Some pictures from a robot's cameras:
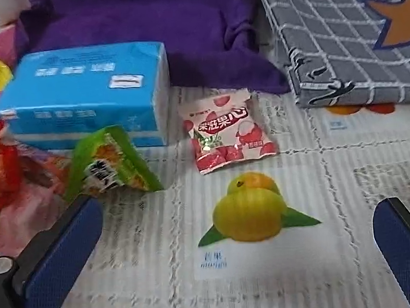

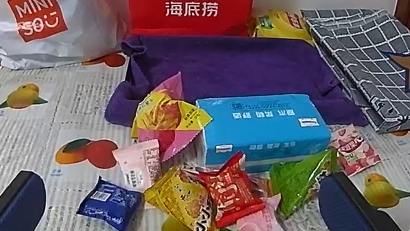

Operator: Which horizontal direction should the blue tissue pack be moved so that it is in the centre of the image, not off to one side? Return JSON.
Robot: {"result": "left"}
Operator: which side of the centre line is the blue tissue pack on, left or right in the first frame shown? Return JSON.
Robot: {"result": "left"}
